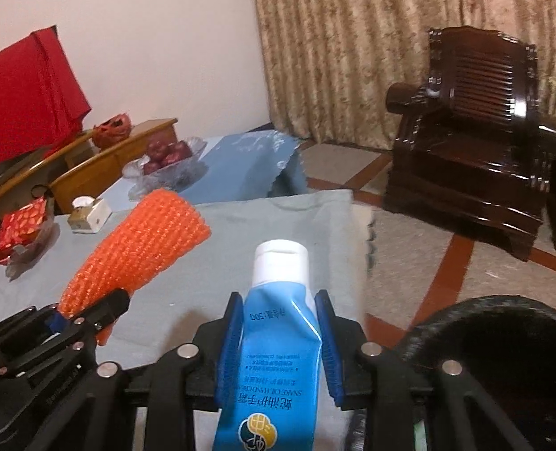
[request] Of the two, the spot at pixel (x=87, y=251) and the spot at pixel (x=458, y=230), which one is farther back?
[reply] spot at pixel (x=458, y=230)
[request] What depth does the camera see the spot at pixel (x=396, y=211) at? Measure in centimeters. Number only.
[reply] 132
[request] Please compare the spot at pixel (x=335, y=245) and the spot at pixel (x=78, y=372) and say which is nearer to the camera.
[reply] spot at pixel (x=78, y=372)
[request] Taking the spot at pixel (x=306, y=229) as the reference, how far behind it is the spot at pixel (x=435, y=157) in depth? Measure in centimeters. Number only.
[reply] 58
[request] Measure the spot at pixel (x=396, y=211) to the spot at pixel (x=435, y=157), straight line. Measure in centimeters. Number only.
[reply] 38
[request] I'd like to know the distance between the spot at pixel (x=335, y=245) and the spot at pixel (x=458, y=230). Measure in centimeters. Number only.
[reply] 108
